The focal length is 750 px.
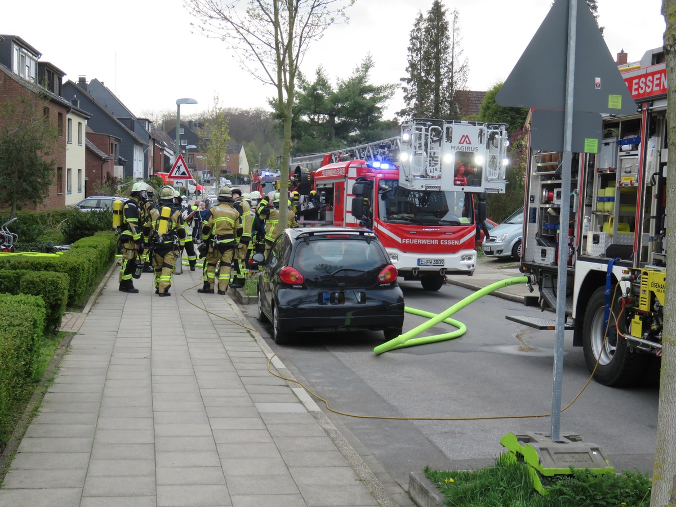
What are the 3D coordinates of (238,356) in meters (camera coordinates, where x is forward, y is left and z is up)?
(8.41, 1.12, -1.16)

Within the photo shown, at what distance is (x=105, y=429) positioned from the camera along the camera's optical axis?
536 cm

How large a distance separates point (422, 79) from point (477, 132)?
32536 mm

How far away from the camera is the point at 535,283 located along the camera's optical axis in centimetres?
922

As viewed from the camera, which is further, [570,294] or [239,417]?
[570,294]

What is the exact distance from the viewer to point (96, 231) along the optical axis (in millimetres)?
19328

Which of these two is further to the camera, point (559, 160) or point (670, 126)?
point (559, 160)

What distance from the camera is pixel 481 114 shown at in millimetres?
38219

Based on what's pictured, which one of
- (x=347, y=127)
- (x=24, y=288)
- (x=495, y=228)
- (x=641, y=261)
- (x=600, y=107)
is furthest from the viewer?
(x=347, y=127)

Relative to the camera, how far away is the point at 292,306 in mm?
9375

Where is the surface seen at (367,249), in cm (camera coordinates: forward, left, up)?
(983, -38, 5)

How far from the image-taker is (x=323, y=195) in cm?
2027

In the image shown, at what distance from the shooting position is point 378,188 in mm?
15305

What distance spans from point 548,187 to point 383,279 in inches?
92.5

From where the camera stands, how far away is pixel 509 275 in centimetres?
1995

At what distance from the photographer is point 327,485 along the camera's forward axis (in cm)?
447

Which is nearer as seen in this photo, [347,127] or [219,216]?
[219,216]

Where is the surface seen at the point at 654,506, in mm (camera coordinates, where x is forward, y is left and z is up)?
(3053, -1292, -1032)

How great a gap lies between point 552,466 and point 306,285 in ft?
18.7

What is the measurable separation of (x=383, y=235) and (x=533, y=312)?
3.43 metres

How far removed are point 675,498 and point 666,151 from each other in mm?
4582

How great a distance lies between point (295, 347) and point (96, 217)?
12041mm

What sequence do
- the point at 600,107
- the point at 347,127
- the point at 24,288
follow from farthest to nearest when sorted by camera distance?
the point at 347,127 → the point at 24,288 → the point at 600,107
